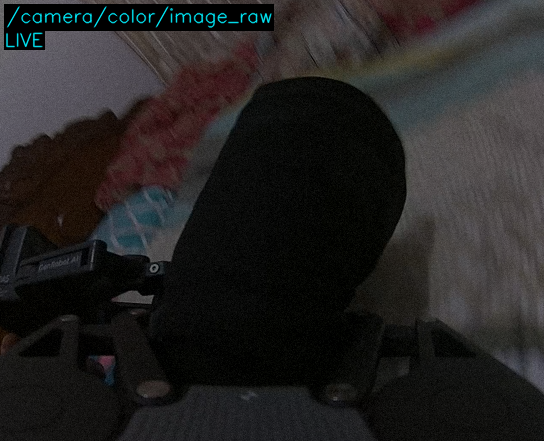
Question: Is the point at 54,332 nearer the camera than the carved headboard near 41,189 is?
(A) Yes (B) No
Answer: A

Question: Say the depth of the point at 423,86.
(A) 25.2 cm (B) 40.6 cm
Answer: B

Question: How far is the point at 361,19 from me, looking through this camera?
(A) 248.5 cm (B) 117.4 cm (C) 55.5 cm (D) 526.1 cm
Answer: C

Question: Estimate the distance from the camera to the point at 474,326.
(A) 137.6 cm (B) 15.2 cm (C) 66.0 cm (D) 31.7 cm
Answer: B

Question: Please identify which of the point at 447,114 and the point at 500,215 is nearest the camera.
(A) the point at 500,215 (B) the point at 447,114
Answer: A

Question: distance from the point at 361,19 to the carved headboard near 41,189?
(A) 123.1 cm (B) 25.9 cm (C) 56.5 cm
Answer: A

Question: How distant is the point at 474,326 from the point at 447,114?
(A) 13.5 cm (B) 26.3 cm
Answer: B

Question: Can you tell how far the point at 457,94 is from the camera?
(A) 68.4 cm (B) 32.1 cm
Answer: B

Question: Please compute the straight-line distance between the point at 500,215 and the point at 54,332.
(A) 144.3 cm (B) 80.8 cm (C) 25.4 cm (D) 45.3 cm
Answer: C

